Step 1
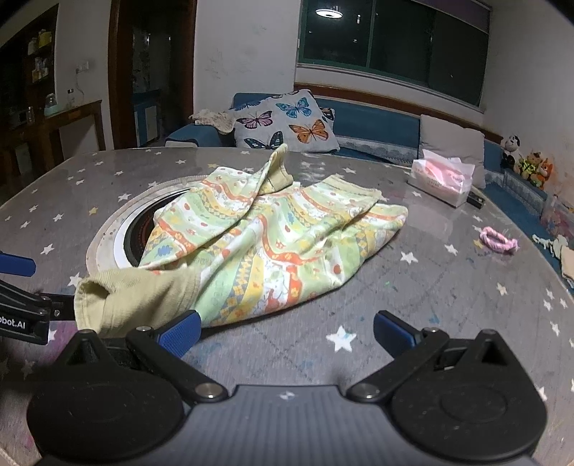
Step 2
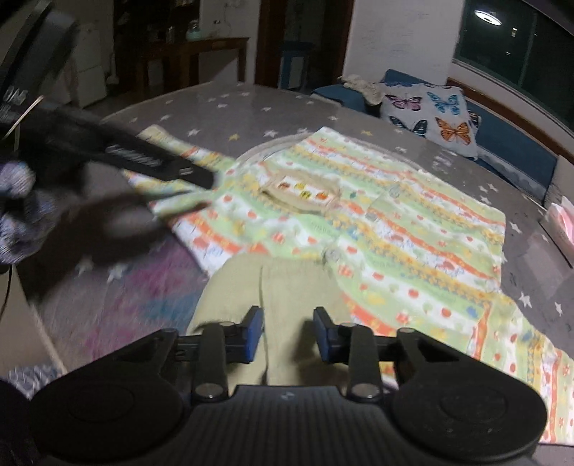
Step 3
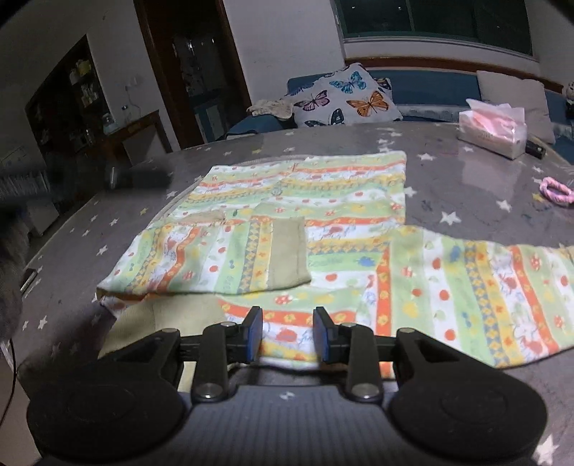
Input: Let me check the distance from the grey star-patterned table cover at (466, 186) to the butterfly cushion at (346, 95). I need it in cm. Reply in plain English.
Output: Looks like 139cm.
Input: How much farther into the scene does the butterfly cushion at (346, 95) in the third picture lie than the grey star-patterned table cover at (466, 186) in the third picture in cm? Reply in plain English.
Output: The butterfly cushion at (346, 95) in the third picture sits 110cm further back.
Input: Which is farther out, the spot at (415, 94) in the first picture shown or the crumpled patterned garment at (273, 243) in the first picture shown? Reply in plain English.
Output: The spot at (415, 94) in the first picture shown, I'd say.
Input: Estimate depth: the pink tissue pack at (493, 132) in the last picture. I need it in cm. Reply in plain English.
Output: I'd estimate 32cm.
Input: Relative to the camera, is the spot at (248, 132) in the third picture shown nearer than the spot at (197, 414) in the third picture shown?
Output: no
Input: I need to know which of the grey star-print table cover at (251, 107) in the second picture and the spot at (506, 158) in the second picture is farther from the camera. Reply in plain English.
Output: The spot at (506, 158) in the second picture is further away.
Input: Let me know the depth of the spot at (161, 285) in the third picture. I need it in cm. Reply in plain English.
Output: It's 23cm away.
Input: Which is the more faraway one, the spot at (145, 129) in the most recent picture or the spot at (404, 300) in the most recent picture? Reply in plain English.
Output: The spot at (145, 129) in the most recent picture, by depth.
